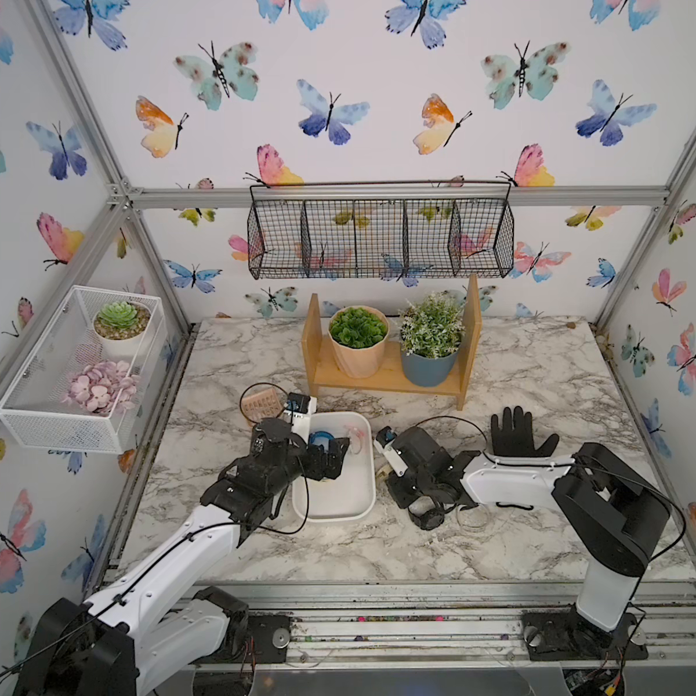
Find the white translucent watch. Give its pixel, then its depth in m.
(472, 519), 0.890 m
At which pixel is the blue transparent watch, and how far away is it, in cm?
(317, 438), 99.2 cm
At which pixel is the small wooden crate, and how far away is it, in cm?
(267, 404), 105.8 cm
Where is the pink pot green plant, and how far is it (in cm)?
(358, 334), 94.6 cm
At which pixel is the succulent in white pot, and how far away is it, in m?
(120, 325), 0.722 m
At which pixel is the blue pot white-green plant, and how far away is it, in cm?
(432, 324), 89.5 cm
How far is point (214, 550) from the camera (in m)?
0.536
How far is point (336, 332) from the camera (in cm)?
96.0
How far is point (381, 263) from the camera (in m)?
1.115
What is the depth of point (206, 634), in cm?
59.8
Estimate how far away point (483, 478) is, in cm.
62.8
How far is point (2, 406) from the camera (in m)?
0.586
